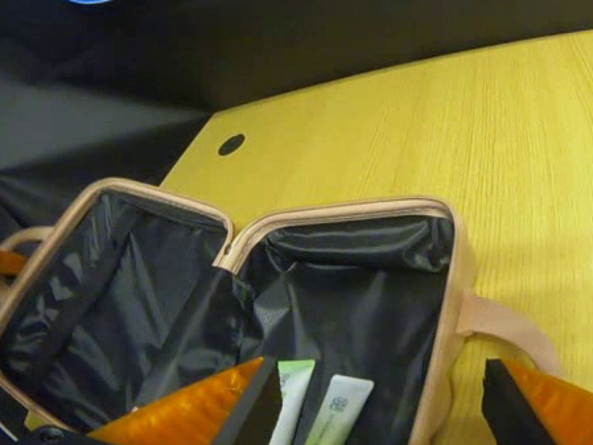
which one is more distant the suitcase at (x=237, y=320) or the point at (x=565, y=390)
the suitcase at (x=237, y=320)
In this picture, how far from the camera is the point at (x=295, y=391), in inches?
12.5 in.
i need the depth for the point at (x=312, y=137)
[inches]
23.3 in or so.
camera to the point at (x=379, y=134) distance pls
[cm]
That's 51.4 cm.
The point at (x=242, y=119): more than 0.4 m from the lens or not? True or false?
true
